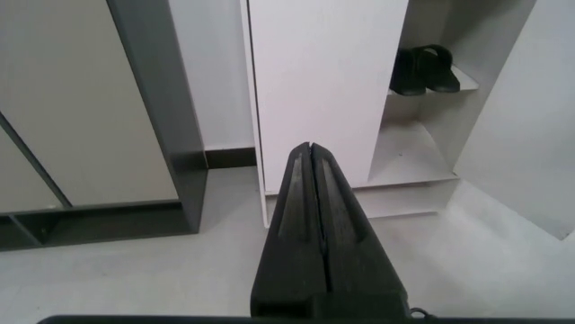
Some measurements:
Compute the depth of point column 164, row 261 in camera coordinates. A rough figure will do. 71 cm
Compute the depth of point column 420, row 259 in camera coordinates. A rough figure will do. 70 cm
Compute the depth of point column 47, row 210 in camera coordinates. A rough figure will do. 65 cm
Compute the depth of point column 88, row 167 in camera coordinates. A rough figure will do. 58 cm
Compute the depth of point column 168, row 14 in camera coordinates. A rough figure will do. 62 cm
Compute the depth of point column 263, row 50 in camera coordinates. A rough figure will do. 46 cm
